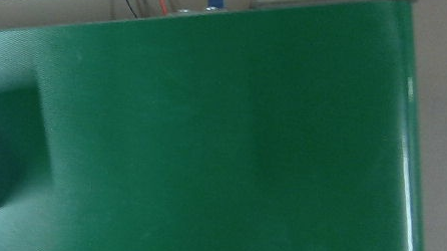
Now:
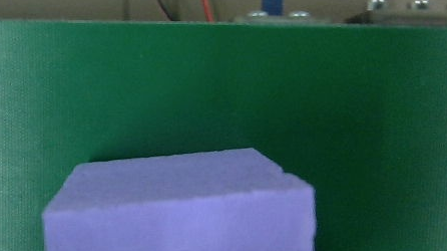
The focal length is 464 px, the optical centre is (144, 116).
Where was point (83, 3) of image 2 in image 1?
[83, 18]
